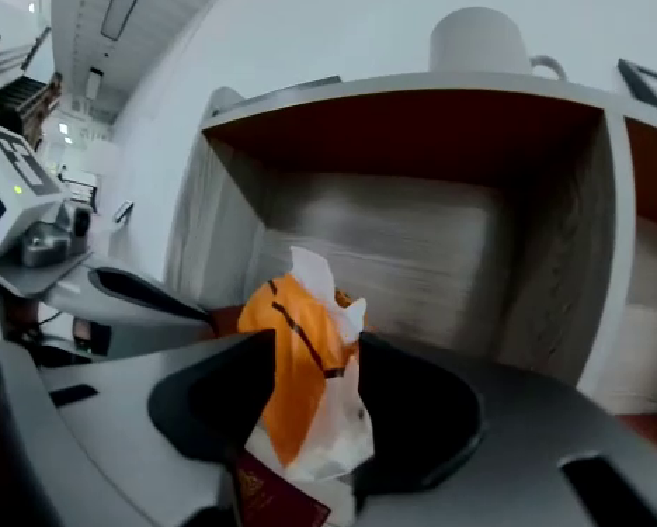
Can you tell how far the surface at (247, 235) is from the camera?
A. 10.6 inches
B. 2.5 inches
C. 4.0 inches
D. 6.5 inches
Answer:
A
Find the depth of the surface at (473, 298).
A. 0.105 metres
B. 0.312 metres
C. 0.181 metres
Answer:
C
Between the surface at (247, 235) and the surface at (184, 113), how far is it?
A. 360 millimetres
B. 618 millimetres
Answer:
B
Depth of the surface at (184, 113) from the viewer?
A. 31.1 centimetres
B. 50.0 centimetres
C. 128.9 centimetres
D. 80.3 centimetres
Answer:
B
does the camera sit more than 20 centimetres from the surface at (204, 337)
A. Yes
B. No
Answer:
B
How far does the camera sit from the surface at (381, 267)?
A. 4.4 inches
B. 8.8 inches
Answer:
B
